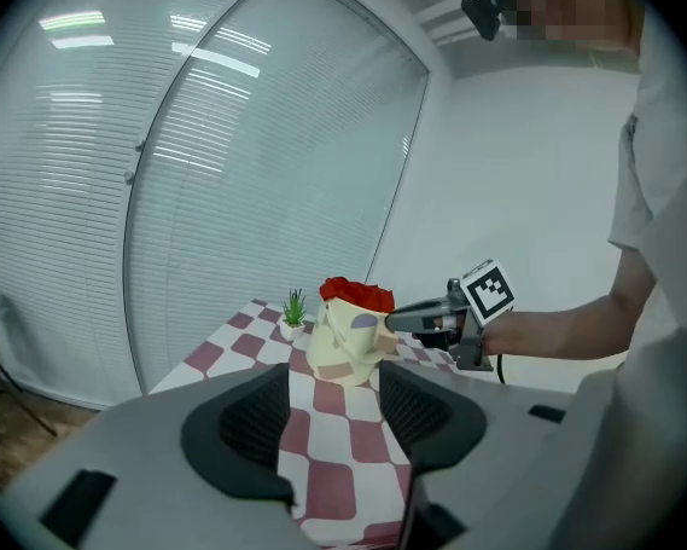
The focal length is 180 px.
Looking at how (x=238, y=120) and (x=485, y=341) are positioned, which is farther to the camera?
(x=238, y=120)

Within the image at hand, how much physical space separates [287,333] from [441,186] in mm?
1124

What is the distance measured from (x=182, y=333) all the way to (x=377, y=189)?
3.629ft

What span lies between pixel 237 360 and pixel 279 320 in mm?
230

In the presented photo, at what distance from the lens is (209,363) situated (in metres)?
0.284

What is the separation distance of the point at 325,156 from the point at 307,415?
0.847 metres

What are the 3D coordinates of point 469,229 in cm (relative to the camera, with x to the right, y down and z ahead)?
(65.9, -24.1, 84.1)

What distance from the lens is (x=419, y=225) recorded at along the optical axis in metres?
1.066

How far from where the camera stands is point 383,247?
1004mm

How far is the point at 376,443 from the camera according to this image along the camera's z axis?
0.800ft

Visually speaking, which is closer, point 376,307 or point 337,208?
point 376,307

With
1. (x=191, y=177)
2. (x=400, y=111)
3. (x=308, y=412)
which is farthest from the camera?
(x=400, y=111)

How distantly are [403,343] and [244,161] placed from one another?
90.2cm

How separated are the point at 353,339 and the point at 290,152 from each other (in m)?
0.683

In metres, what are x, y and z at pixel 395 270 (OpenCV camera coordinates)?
(0.324, -0.030, 1.115)

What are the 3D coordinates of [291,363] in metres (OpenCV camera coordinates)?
(-0.118, 0.203, 0.384)

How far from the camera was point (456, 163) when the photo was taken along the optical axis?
88.9 centimetres

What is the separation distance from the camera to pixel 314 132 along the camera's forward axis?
621 millimetres

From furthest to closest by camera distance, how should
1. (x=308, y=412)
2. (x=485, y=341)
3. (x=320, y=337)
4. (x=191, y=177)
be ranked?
(x=191, y=177), (x=320, y=337), (x=308, y=412), (x=485, y=341)

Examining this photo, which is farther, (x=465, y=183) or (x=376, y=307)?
(x=465, y=183)

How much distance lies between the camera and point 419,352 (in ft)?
2.101

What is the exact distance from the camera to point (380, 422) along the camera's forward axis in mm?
293

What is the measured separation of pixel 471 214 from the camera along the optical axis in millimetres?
831
